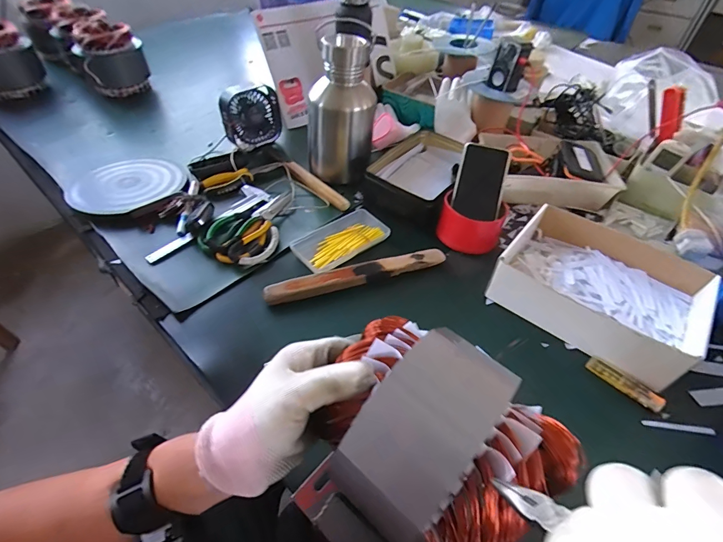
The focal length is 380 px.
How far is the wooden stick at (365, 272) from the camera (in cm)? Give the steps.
Edge pixels: (263, 297), (446, 255)
Real size ~ 27.6 cm
Apparent size = sqrt((446 - 263)**2 + (297 - 255)**2) = 188 px
Depth = focal length * real size / apparent size = 380 * 27.6 / 188 = 55.8 cm
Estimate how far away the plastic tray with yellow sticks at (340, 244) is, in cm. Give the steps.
Edge pixels: (301, 262), (379, 220)
Real size ~ 14.5 cm
Apparent size = sqrt((379 - 301)**2 + (262 - 220)**2) = 89 px
Depth = focal length * real size / apparent size = 380 * 14.5 / 89 = 61.9 cm
